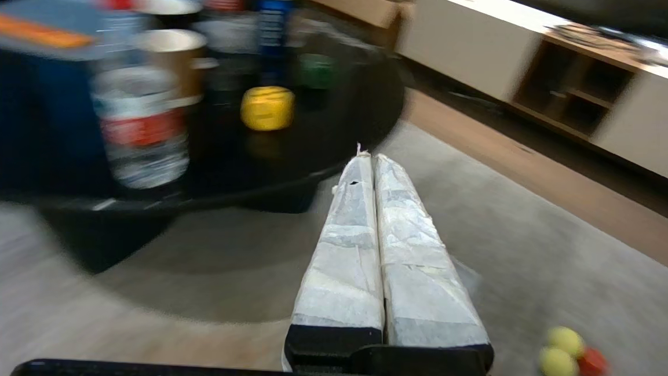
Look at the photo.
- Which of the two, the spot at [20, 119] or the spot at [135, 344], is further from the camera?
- The spot at [135, 344].
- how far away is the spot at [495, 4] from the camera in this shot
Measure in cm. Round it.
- 164 centimetres.
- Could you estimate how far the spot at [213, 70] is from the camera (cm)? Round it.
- 68 centimetres.
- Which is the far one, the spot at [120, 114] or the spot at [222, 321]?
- The spot at [222, 321].
